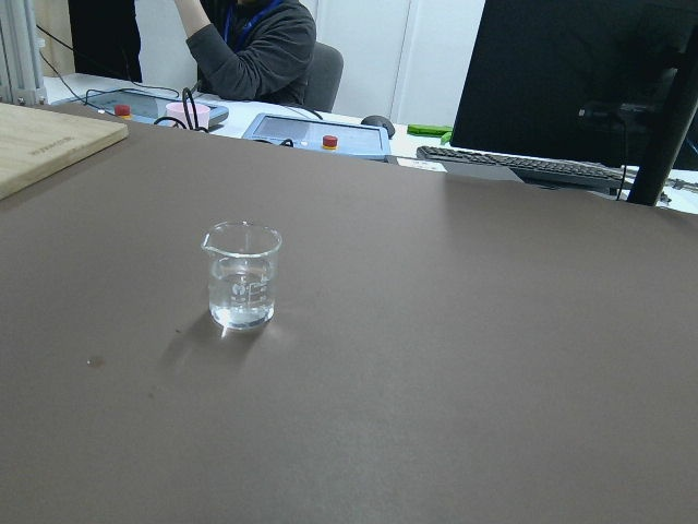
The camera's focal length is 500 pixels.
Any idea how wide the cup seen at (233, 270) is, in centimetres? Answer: 4.2 cm wide.
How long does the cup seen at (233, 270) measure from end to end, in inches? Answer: Approximately 2.9 in.
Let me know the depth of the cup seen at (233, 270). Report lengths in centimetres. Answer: Roughly 32.1 cm.
